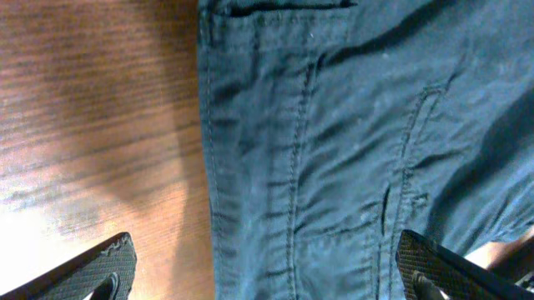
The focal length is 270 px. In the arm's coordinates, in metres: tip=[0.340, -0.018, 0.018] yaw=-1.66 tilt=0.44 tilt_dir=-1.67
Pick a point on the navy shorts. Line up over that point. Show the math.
Navy shorts: pixel (368, 94)
Going straight down, the gripper lands at: (235, 196)
Gap right in the image ≈ 0.074 m
Gap up in the image ≈ 0.038 m
Image right, in the arm's axes = (cos(yaw), sin(yaw)) = (cos(-1.66), sin(-1.66)) = (-0.089, -0.996)
Image up, in the arm's axes = (-sin(yaw), cos(yaw)) = (0.996, -0.089)
Move = gap right * image right + gap up * image up = 0.074 * (-0.089, -0.996) + 0.038 * (0.996, -0.089) = (0.031, -0.077) m
New position = tip + move = (0.340, -0.018) + (0.031, -0.077) = (0.371, -0.095) m
Length of the move = sqrt(0.031^2 + (-0.077)^2) = 0.083 m
Lined up to begin with (within 0.02 m)? 0.083 >= 0.02, so no
